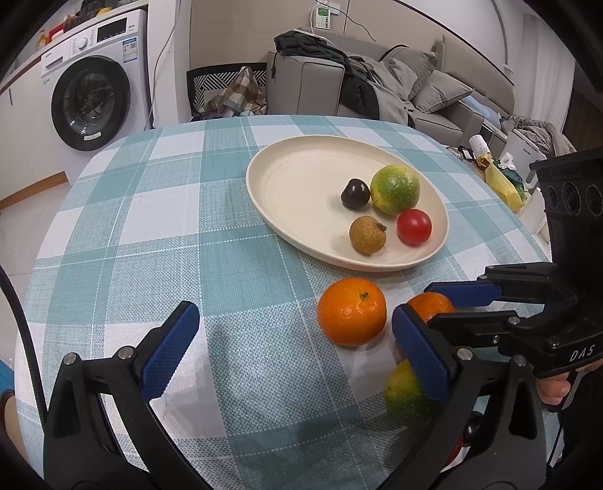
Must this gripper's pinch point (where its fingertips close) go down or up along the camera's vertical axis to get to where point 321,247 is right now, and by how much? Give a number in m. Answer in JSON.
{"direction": "up", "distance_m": 0.027}

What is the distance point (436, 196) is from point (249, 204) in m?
0.196

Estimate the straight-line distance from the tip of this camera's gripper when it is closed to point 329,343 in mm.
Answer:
38

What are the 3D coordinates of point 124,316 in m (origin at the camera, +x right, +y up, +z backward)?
(-0.117, -0.055, -0.119)

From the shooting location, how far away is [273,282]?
0.155 m

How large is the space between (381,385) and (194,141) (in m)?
0.349

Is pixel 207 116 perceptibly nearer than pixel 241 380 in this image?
No

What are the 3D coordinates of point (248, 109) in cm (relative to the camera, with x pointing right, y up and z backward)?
(-27.8, 75.6, -120.6)

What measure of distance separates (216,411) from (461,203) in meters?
0.351

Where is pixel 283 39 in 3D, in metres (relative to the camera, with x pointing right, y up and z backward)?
(-0.047, 0.841, -0.716)

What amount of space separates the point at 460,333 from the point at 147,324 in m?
0.184

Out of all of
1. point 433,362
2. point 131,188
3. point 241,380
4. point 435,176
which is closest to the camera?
point 433,362

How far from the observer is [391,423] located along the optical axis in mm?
94

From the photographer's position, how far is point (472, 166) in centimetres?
61.9

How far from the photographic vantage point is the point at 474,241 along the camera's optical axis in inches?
8.26

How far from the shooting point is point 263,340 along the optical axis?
5.00 inches

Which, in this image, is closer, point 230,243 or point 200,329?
point 200,329

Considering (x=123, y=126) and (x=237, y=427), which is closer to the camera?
(x=237, y=427)

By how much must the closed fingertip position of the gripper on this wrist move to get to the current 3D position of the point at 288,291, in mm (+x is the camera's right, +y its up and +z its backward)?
(-4, -3, -22)

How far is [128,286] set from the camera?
0.442ft

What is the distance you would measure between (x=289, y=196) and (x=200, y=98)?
53.94 inches

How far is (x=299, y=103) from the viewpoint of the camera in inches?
31.32

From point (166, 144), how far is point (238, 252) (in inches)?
9.29

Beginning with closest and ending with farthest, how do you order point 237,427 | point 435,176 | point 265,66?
point 237,427
point 435,176
point 265,66

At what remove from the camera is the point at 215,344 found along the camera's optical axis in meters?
0.121

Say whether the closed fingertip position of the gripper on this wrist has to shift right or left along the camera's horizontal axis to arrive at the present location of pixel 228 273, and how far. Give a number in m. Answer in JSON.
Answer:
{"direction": "left", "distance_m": 0.046}

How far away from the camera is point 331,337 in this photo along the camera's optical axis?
0.386ft
